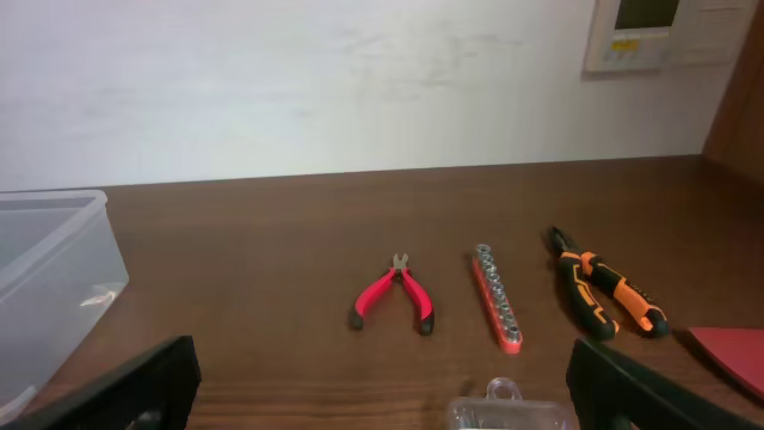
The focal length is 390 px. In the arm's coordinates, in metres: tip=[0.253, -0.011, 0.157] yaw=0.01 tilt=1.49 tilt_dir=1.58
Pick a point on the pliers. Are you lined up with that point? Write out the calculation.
Pliers: pixel (373, 293)
Spot straight below the gripper: below the picture
Offset right in the picture ~ -0.012 m
Offset up in the picture ~ 0.206 m
Picture right, in the arm's axes = (cos(yaw), sin(yaw)) = (cos(0.01), sin(0.01)) = (1.000, 0.010)
Picture up, in the arm's axes = (-sin(yaw), cos(yaw)) = (-0.010, 1.000)
Move = offset right * picture right + offset up * picture up = -0.012 * (1.000, 0.010) + 0.206 * (-0.010, 1.000) = (-0.014, 0.206) m
Goal = tip + move = (0.253, -0.011) + (-0.014, 0.206) = (0.239, 0.195) m
Distance to move = sqrt((-0.014)**2 + 0.206**2) = 0.206 m
Lined up (within 0.02 m)? 0.206 >= 0.02, so no
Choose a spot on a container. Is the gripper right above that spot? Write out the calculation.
Container: pixel (62, 266)
Spot straight below the gripper: below the picture
Offset right in the picture ~ -0.249 m
Offset up in the picture ~ 0.173 m
Picture right, in the arm's axes = (cos(yaw), sin(yaw)) = (cos(0.01), sin(0.01)) = (1.000, 0.010)
Picture up, in the arm's axes = (-sin(yaw), cos(yaw)) = (-0.010, 1.000)
Move = offset right * picture right + offset up * picture up = -0.249 * (1.000, 0.010) + 0.173 * (-0.010, 1.000) = (-0.251, 0.171) m
Goal = tip + move = (0.253, -0.011) + (-0.251, 0.171) = (0.002, 0.160) m
Distance to move = sqrt((-0.251)**2 + 0.171**2) = 0.304 m
Lined up (within 0.02 m)? 0.304 >= 0.02, so no
